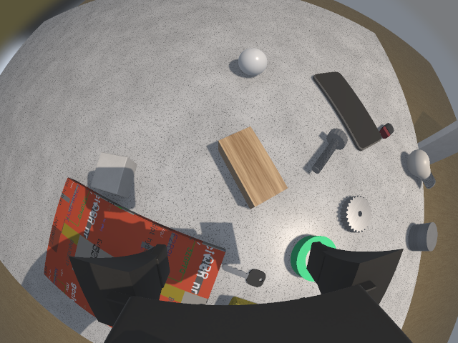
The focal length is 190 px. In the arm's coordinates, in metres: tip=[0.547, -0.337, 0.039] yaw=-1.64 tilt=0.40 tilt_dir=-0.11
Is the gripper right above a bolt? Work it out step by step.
Bolt: pixel (335, 141)
Spot straight below the gripper: (230, 243)
Gap right in the picture ≈ 0.135 m
Gap up in the picture ≈ 0.120 m
Picture right, in the arm's axes = (cos(yaw), sin(yaw)) = (cos(-1.64), sin(-1.64)) = (-0.069, -0.998)
Picture up, in the arm's axes = (-sin(yaw), cos(yaw)) = (0.998, -0.069)
Move = gap right * picture right + gap up * picture up = 0.135 * (-0.069, -0.998) + 0.120 * (0.998, -0.069) = (0.110, -0.143) m
Goal = tip + move = (0.547, -0.337) + (0.110, -0.143) = (0.657, -0.480) m
Length of the move = sqrt(0.110^2 + (-0.143)^2) = 0.180 m
Lined up (within 0.02 m)? 0.180 >= 0.02, so no
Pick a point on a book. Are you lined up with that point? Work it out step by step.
Book: pixel (122, 236)
Spot straight below the gripper: (230, 243)
Gap right in the picture ≈ -0.117 m
Gap up in the picture ≈ 0.002 m
Picture right, in the arm's axes = (cos(yaw), sin(yaw)) = (cos(-1.64), sin(-1.64)) = (-0.069, -0.998)
Picture up, in the arm's axes = (-sin(yaw), cos(yaw)) = (0.998, -0.069)
Move = gap right * picture right + gap up * picture up = -0.117 * (-0.069, -0.998) + 0.002 * (0.998, -0.069) = (0.010, 0.117) m
Goal = tip + move = (0.547, -0.337) + (0.010, 0.117) = (0.557, -0.220) m
Length of the move = sqrt(0.010^2 + 0.117^2) = 0.117 m
Lined up (within 0.02 m)? 0.117 >= 0.02, so no
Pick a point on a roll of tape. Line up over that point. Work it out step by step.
Roll of tape: pixel (302, 251)
Spot straight below the gripper: (230, 243)
Gap right in the picture ≈ 0.076 m
Gap up in the picture ≈ -0.012 m
Picture right, in the arm's axes = (cos(yaw), sin(yaw)) = (cos(-1.64), sin(-1.64)) = (-0.069, -0.998)
Picture up, in the arm's axes = (-sin(yaw), cos(yaw)) = (0.998, -0.069)
Move = gap right * picture right + gap up * picture up = 0.076 * (-0.069, -0.998) + (-0.012) * (0.998, -0.069) = (-0.017, -0.075) m
Goal = tip + move = (0.547, -0.337) + (-0.017, -0.075) = (0.530, -0.412) m
Length of the move = sqrt((-0.017)^2 + (-0.075)^2) = 0.077 m
Lined up before moving (within 0.02 m)? 0.077 >= 0.02, so no
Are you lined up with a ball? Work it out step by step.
Ball: pixel (252, 61)
Spot straight below the gripper: (230, 243)
Gap right in the picture ≈ 0.029 m
Gap up in the picture ≈ 0.228 m
Picture right, in the arm's axes = (cos(yaw), sin(yaw)) = (cos(-1.64), sin(-1.64)) = (-0.069, -0.998)
Picture up, in the arm's axes = (-sin(yaw), cos(yaw)) = (0.998, -0.069)
Move = gap right * picture right + gap up * picture up = 0.029 * (-0.069, -0.998) + 0.228 * (0.998, -0.069) = (0.226, -0.045) m
Goal = tip + move = (0.547, -0.337) + (0.226, -0.045) = (0.773, -0.382) m
Length of the move = sqrt(0.226^2 + (-0.045)^2) = 0.230 m
Lined up (within 0.02 m)? 0.230 >= 0.02, so no
